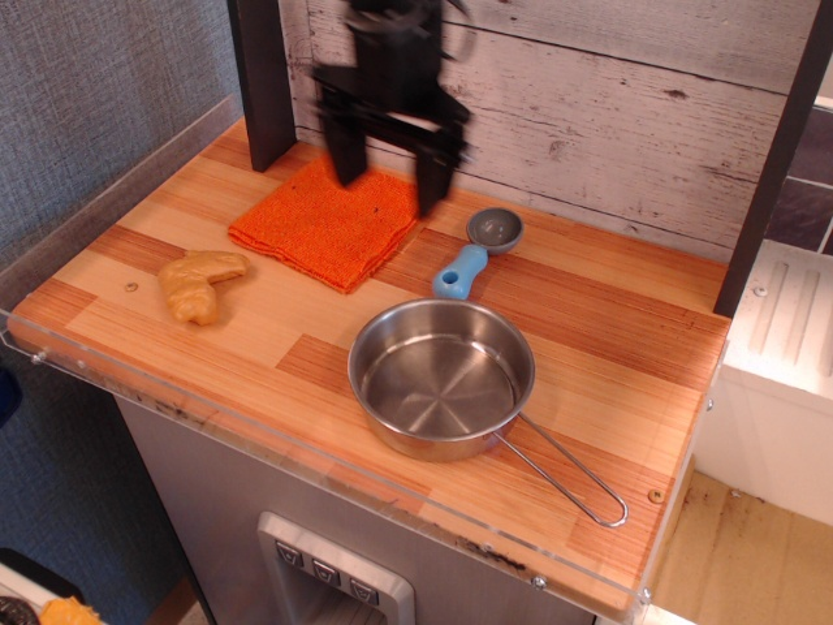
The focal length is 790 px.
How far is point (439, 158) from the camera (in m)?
0.42
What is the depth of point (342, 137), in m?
0.45
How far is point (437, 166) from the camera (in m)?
0.42
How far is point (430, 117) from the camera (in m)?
0.41
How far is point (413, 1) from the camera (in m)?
0.39
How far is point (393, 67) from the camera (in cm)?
39.8
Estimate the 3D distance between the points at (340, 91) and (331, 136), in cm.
2.9
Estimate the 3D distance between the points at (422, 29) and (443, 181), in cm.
8.6
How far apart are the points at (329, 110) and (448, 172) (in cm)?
7.5
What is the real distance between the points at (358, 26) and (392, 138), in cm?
7.1
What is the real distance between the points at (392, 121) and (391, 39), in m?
0.06
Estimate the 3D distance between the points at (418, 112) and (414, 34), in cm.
3.8
